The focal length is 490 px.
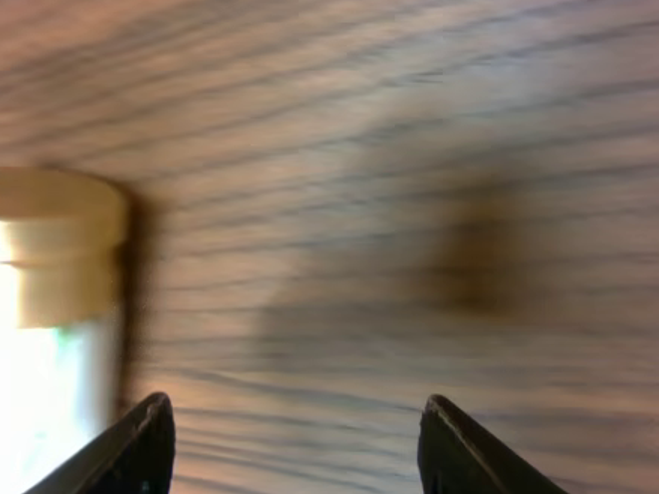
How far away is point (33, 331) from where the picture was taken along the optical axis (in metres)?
0.116

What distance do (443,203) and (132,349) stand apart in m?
0.100

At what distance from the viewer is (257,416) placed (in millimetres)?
139

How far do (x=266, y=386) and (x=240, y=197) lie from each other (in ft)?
0.176

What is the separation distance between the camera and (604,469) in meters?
0.121

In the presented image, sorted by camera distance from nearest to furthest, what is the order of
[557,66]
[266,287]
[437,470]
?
[437,470] < [557,66] < [266,287]

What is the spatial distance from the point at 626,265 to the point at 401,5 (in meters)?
0.078

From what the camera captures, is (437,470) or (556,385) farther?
(556,385)

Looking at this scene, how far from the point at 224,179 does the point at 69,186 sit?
4.3 centimetres

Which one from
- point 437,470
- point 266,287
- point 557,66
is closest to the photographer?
point 437,470

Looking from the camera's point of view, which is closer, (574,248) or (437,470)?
(437,470)

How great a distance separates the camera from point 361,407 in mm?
132

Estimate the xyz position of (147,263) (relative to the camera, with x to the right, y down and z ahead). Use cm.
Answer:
(-5.4, 0.5, 14.0)

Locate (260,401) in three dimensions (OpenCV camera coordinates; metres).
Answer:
(-0.020, 0.044, 0.138)

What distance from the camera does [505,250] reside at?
0.118m

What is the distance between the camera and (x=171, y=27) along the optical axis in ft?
0.419

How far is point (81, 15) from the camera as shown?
0.133 m

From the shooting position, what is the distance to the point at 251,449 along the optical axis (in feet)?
0.464

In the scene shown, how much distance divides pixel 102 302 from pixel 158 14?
0.262ft

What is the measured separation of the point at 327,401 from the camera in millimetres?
134

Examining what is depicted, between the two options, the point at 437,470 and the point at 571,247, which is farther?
the point at 571,247

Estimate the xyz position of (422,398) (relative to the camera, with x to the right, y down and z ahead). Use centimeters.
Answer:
(2.4, 3.9, 12.8)

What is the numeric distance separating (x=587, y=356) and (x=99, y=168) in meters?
0.138
